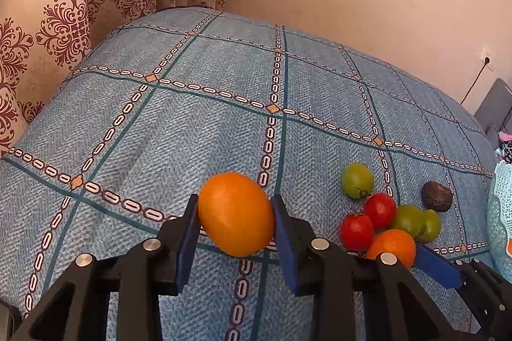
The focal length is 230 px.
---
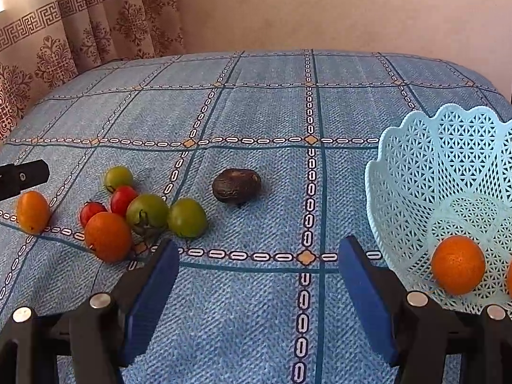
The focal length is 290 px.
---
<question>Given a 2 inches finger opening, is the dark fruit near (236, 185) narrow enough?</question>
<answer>yes</answer>
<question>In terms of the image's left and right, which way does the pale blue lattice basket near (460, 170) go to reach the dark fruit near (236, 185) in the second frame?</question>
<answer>left</answer>
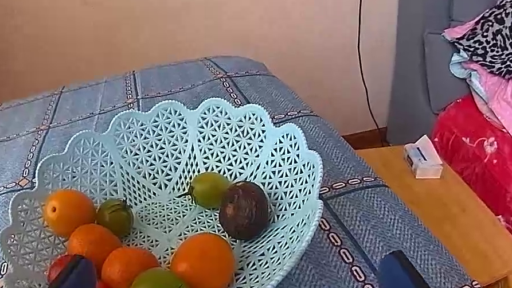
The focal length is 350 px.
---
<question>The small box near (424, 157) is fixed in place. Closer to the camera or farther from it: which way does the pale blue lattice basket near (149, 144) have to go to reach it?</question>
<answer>farther</answer>
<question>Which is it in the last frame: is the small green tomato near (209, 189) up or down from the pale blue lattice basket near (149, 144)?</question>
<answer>down</answer>
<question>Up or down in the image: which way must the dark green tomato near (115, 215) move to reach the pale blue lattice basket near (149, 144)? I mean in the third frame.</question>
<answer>up</answer>
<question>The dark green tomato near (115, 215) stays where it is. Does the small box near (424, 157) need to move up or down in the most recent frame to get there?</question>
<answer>down</answer>
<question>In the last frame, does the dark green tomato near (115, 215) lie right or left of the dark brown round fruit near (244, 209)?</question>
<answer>left</answer>
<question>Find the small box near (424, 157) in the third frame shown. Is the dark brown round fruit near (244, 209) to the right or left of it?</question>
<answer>left</answer>
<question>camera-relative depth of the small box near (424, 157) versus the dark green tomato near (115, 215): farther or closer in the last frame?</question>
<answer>farther</answer>
